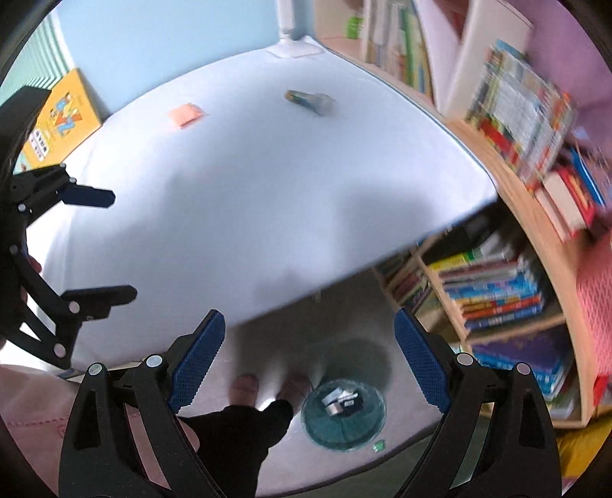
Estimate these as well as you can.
I'd like the distance from the camera to point [274, 167]. Give it in millimeters. Leave out the unit.
255

From this vantage point, how far off is point [428, 242] (millimeters)? Leave out the unit.
527

Which would the camera see as farther away: point [160, 73] or point [159, 342]?
point [160, 73]

What is the distance between the camera and point [354, 362] (millimeters)? Leave out the unit.
817

What is the Euclidean distance between point [274, 167] and point [428, 242] (millimeters)? Leave out the unit.
437

Of point [497, 352] and point [244, 302], which one is farther from the camera?
point [497, 352]

